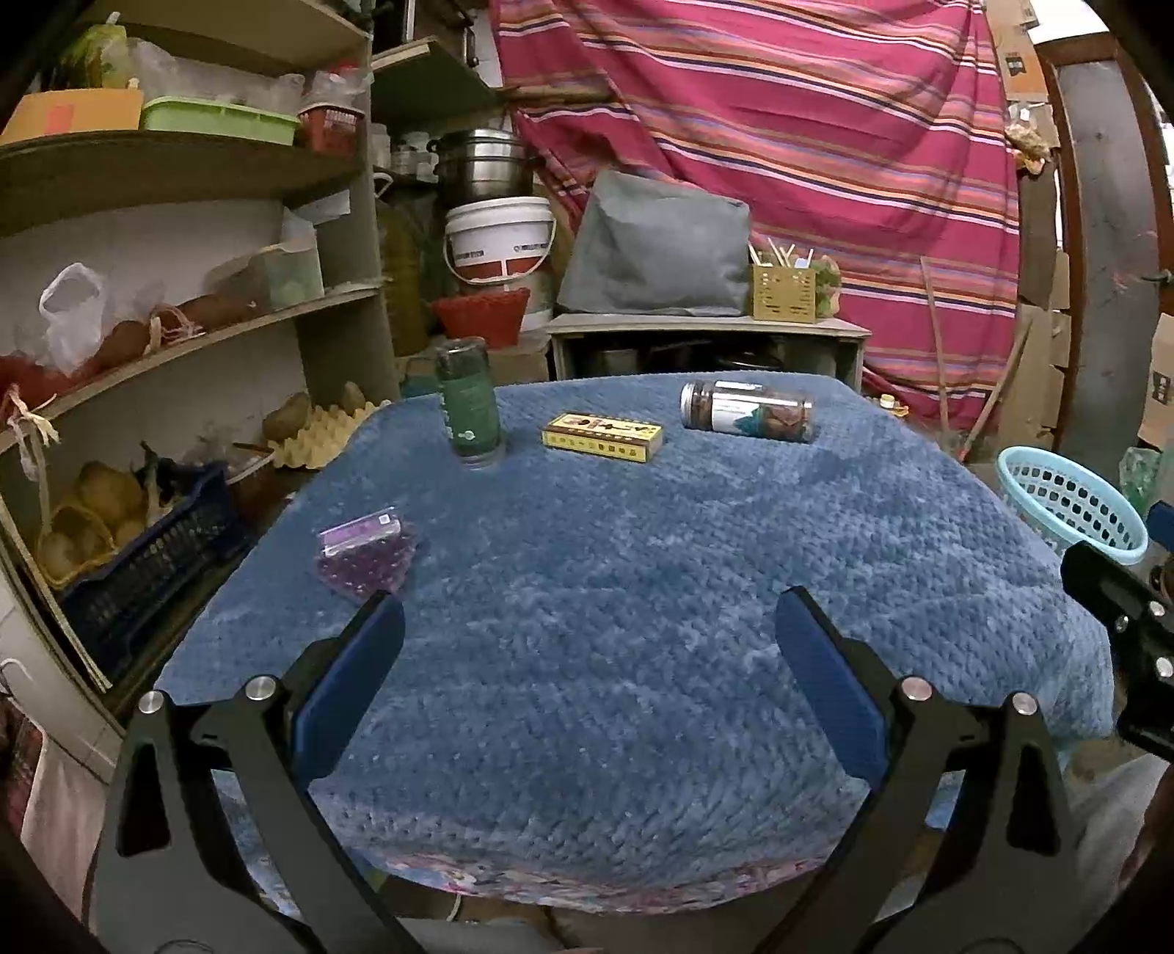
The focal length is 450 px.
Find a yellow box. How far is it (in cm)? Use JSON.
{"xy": [596, 435], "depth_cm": 46.8}
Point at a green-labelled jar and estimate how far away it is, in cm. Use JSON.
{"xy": [462, 362], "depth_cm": 41.8}
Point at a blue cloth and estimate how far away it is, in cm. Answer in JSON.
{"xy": [588, 710], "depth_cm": 20.2}
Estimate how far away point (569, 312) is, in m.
1.206
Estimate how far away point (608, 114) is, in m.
1.058
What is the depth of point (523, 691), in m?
0.215
